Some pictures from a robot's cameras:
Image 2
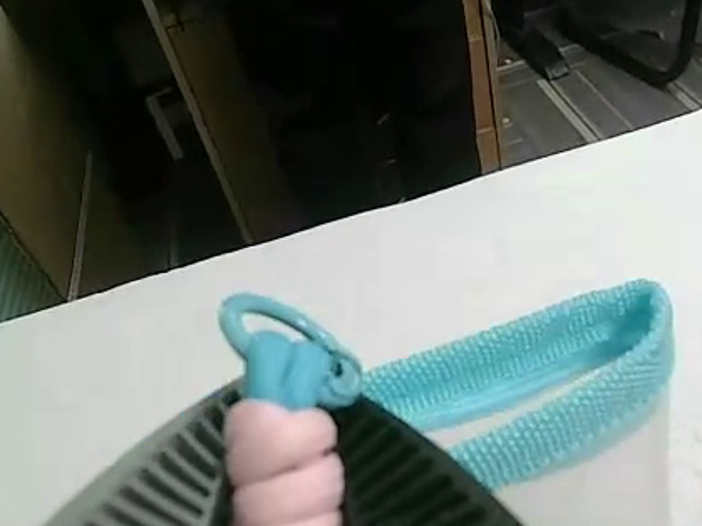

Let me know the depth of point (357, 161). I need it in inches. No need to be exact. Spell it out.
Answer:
forty-nine inches
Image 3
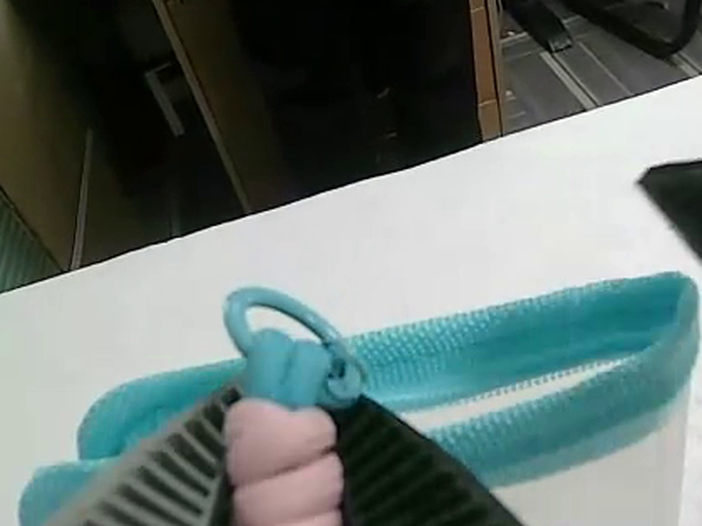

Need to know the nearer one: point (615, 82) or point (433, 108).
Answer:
point (433, 108)
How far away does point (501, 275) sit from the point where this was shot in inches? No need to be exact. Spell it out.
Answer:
seventeen inches
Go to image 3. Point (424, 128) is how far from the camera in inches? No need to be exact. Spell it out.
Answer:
forty-five inches
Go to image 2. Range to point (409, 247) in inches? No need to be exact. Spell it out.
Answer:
twenty inches
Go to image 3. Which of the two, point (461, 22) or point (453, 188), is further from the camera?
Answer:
point (461, 22)
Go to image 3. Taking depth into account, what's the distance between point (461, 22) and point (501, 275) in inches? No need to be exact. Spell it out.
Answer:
twenty-eight inches
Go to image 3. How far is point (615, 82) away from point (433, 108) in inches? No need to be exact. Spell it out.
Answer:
thirty inches
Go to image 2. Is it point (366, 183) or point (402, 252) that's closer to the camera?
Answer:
point (402, 252)
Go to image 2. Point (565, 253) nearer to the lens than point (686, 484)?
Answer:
no
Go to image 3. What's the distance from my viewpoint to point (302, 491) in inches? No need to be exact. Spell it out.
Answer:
four inches
